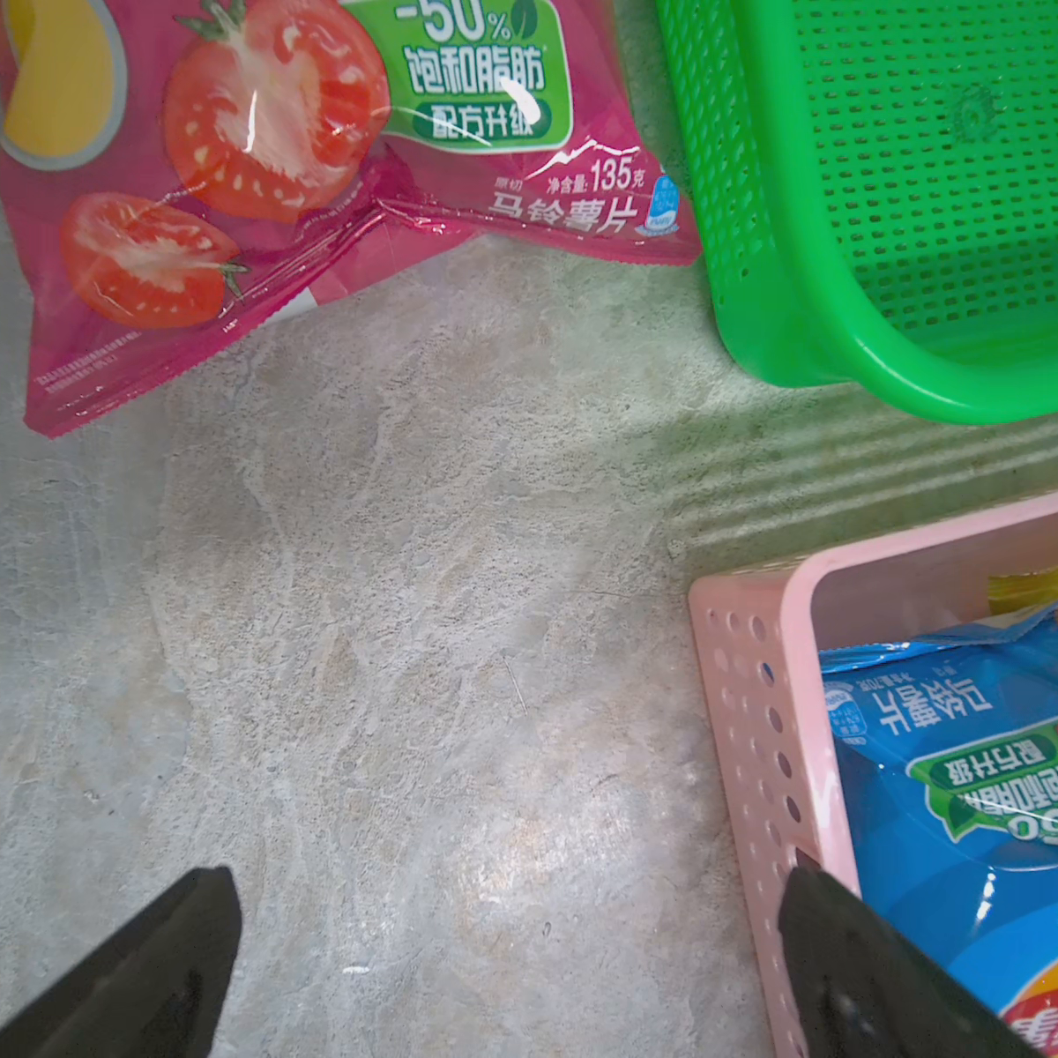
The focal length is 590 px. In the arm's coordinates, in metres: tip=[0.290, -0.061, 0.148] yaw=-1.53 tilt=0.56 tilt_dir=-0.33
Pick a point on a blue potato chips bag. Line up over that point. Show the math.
Blue potato chips bag: pixel (1049, 865)
Going straight down, the gripper lands at: (438, 710)
Offset right in the image ~ 0.185 m
Offset up in the image ~ -0.039 m
Image right, in the arm's axes = (cos(yaw), sin(yaw)) = (cos(-1.53), sin(-1.53)) = (0.041, -0.999)
Image up, in the arm's axes = (-sin(yaw), cos(yaw)) = (0.999, 0.041)
Move = offset right * image right + offset up * image up = 0.185 * (0.041, -0.999) + (-0.039) * (0.999, 0.041) = (-0.031, -0.186) m
Target = tip + move = (0.290, -0.061) + (-0.031, -0.186) = (0.259, -0.247) m
Distance to move = sqrt((-0.031)**2 + (-0.186)**2) = 0.189 m
Lined up already (within 0.02 m)? 0.189 >= 0.02, so no
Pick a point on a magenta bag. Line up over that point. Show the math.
Magenta bag: pixel (244, 156)
Going straight down, the gripper lands at: (438, 710)
Offset right in the image ~ -0.053 m
Offset up in the image ~ 0.141 m
Image right, in the arm's axes = (cos(yaw), sin(yaw)) = (cos(-1.53), sin(-1.53)) = (0.041, -0.999)
Image up, in the arm's axes = (-sin(yaw), cos(yaw)) = (0.999, 0.041)
Move = offset right * image right + offset up * image up = -0.053 * (0.041, -0.999) + 0.141 * (0.999, 0.041) = (0.139, 0.059) m
Target = tip + move = (0.290, -0.061) + (0.139, 0.059) = (0.429, -0.002) m
Distance to move = sqrt(0.139**2 + 0.059**2) = 0.151 m
Lined up already (within 0.02 m)? 0.151 >= 0.02, so no
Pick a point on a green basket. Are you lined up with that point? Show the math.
Green basket: pixel (1031, 207)
Going straight down, the gripper lands at: (438, 710)
Offset right in the image ~ 0.291 m
Offset up in the image ~ 0.217 m
Image right, in the arm's axes = (cos(yaw), sin(yaw)) = (cos(-1.53), sin(-1.53)) = (0.041, -0.999)
Image up, in the arm's axes = (-sin(yaw), cos(yaw)) = (0.999, 0.041)
Move = offset right * image right + offset up * image up = 0.291 * (0.041, -0.999) + 0.217 * (0.999, 0.041) = (0.229, -0.282) m
Target = tip + move = (0.290, -0.061) + (0.229, -0.282) = (0.519, -0.343) m
Distance to move = sqrt(0.229**2 + (-0.282)**2) = 0.363 m
Lined up (within 0.02 m)? 0.363 >= 0.02, so no
